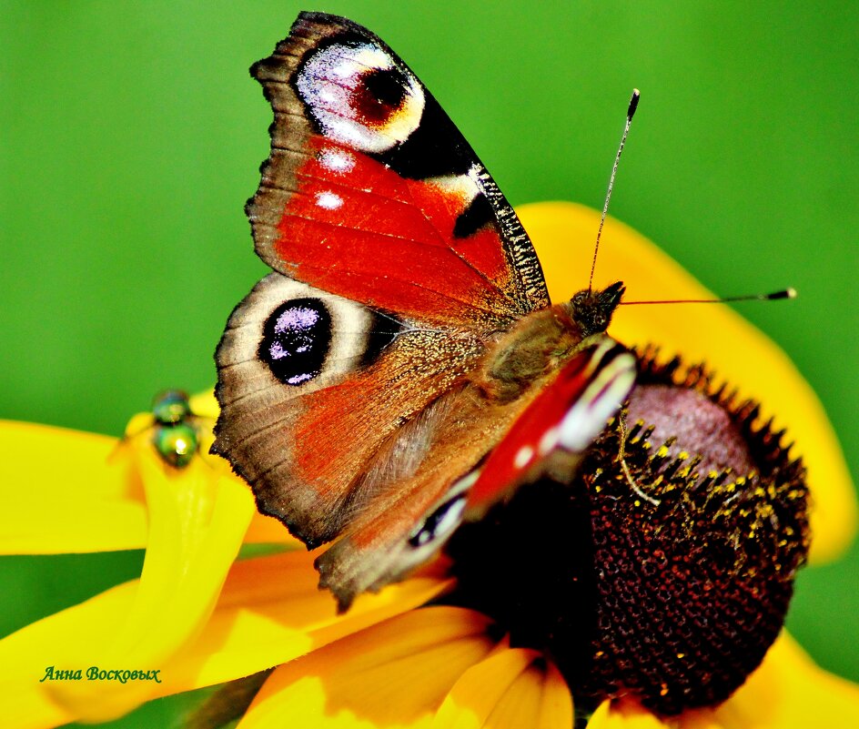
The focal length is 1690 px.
(1) Which has the lower depth value, pixel column 237, row 231 or the butterfly at column 394, row 322?
[A] pixel column 237, row 231
[B] the butterfly at column 394, row 322
Solution: [B]
(2) Let me know the depth of the dark brown flower center.
[A] 4.2 cm
[B] 2.4 cm
[C] 7.4 cm
[D] 13.0 cm
Solution: [D]
(3) If I'm looking through this camera, how far away is pixel column 112, row 426?
[A] 10.0 cm
[B] 15.2 cm
Solution: [B]
(4) Pixel column 466, row 207 — depth?
[A] 7.9 cm
[B] 13.2 cm
Solution: [B]
(5) I'd like to know the distance between the butterfly at column 394, row 322 and the dark brown flower center at column 651, row 551.
[A] 0.5 cm
[B] 1.5 cm
[C] 0.8 cm
[D] 2.7 cm
Solution: [D]
